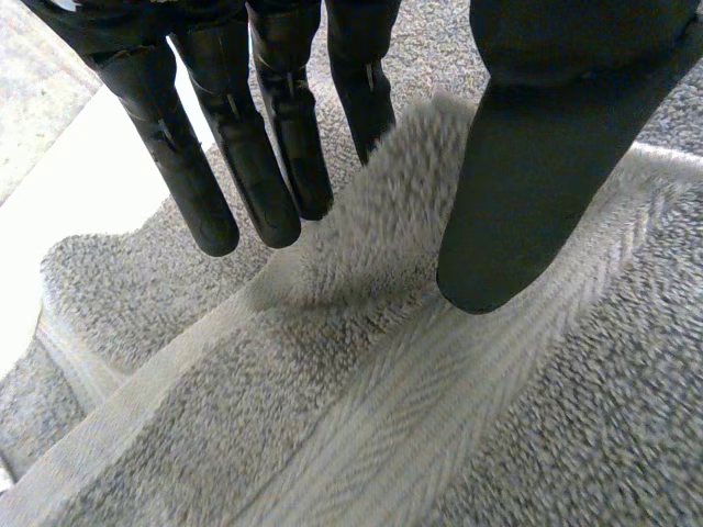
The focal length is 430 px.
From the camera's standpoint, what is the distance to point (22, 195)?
1.491 ft

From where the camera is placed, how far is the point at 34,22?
17.81 inches

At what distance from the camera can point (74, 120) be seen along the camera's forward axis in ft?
1.635

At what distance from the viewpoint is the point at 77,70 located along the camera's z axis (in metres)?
0.491

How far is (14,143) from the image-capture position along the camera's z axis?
0.464 m

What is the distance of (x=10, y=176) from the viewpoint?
467 mm

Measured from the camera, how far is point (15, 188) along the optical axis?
1.551ft
